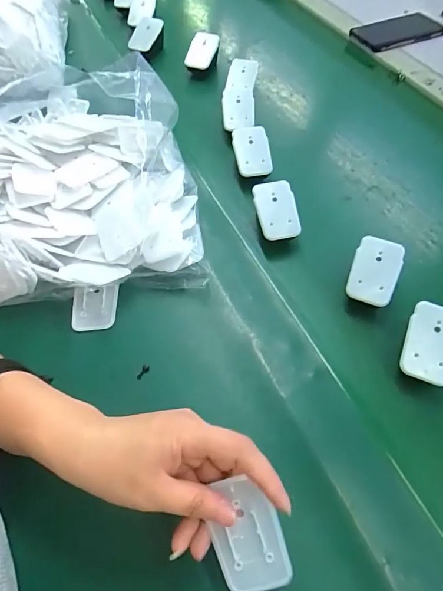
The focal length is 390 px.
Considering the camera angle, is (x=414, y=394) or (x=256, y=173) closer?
(x=414, y=394)

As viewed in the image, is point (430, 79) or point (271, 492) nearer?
point (271, 492)

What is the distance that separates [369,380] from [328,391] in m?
0.047

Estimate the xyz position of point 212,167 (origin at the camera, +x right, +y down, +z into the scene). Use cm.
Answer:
(-1.2, -17.5, 54.0)

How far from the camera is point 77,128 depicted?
489 mm

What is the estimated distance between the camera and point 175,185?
1.425 feet

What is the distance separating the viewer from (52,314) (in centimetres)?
39.8

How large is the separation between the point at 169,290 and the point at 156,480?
20.8 centimetres

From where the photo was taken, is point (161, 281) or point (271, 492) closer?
point (271, 492)

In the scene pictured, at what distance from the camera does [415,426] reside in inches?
13.39

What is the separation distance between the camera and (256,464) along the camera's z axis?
0.238 meters

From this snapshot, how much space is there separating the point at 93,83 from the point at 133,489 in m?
0.472

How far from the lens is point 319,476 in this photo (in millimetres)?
313

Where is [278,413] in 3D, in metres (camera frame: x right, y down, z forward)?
(0.049, 0.102, 0.341)

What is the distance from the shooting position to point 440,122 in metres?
0.566

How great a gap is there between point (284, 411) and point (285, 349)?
58 millimetres

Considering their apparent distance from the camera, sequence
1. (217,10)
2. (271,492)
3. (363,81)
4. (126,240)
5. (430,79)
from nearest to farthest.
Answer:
1. (271,492)
2. (126,240)
3. (430,79)
4. (363,81)
5. (217,10)

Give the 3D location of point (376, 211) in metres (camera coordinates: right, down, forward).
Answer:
(0.183, -0.099, 0.462)

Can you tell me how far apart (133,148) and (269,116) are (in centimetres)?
22.3

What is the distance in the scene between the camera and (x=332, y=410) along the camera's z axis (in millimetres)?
341

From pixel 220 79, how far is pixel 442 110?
328 mm

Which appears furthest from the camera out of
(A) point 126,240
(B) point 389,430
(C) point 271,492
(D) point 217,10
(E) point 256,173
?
(D) point 217,10

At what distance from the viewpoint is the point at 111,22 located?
0.759 metres
